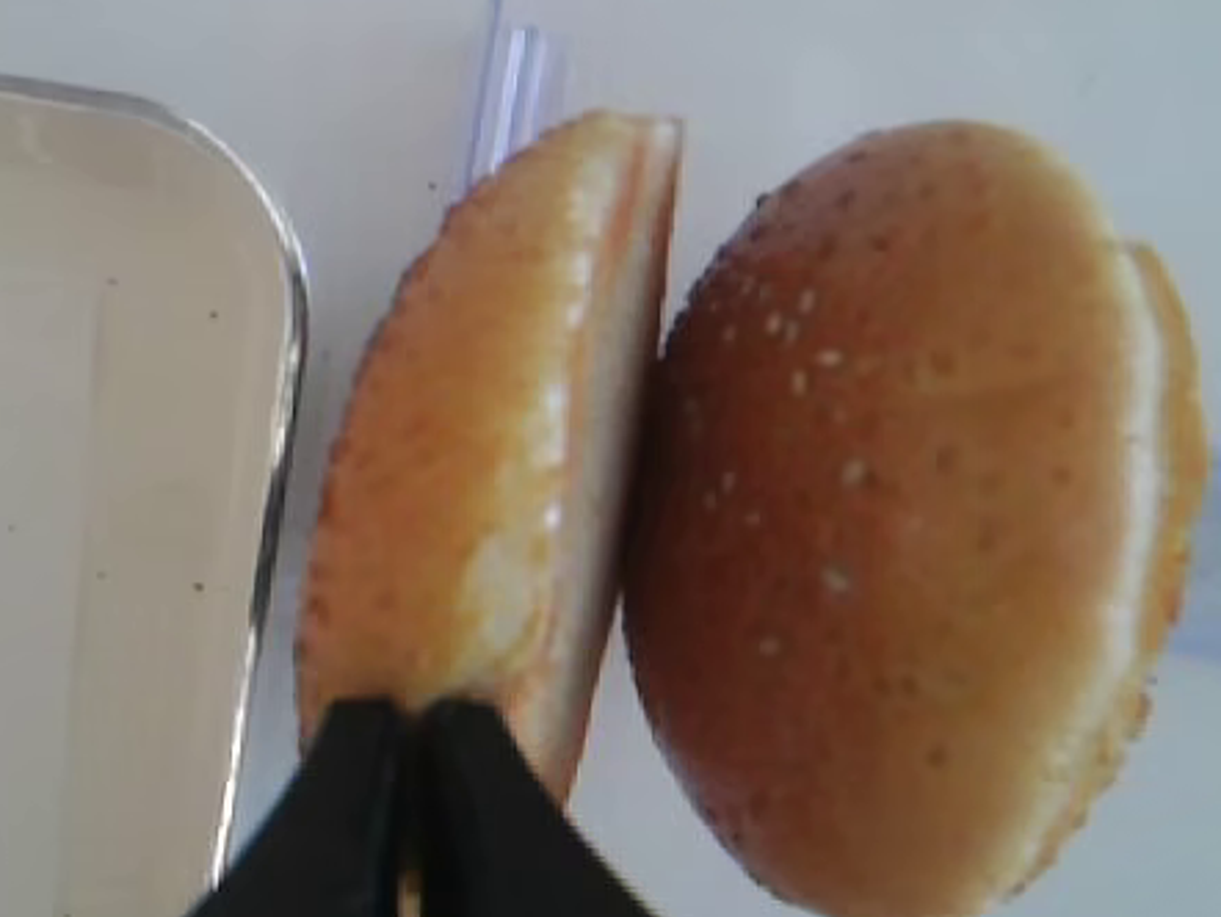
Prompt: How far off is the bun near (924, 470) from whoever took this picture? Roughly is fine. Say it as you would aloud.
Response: Thirteen centimetres.

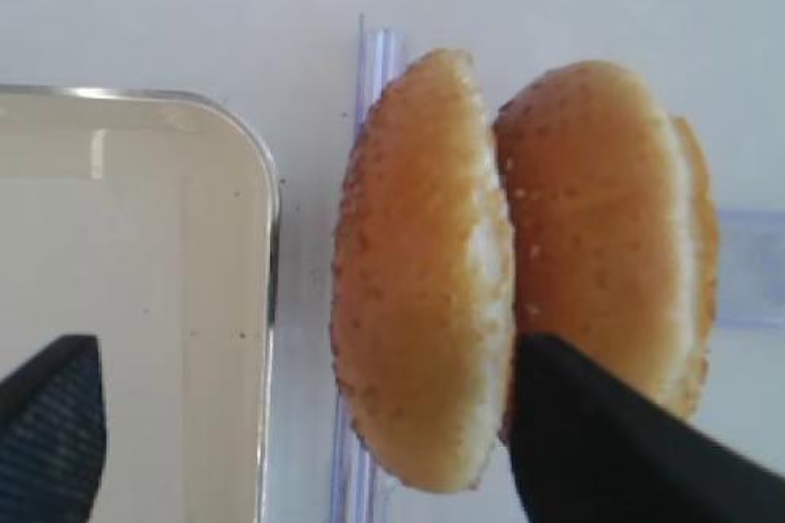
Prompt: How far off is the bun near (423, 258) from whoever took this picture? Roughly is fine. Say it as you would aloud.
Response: Thirteen centimetres.

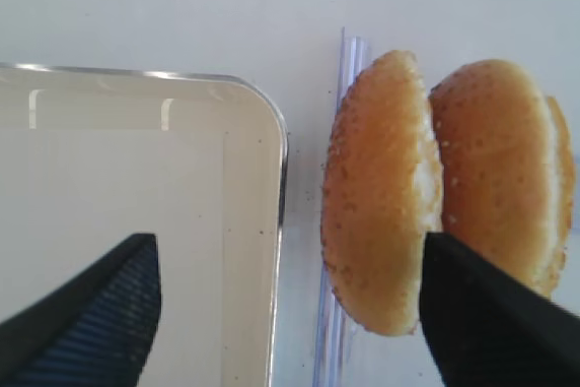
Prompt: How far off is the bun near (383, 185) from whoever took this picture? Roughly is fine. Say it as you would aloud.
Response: Thirteen centimetres.

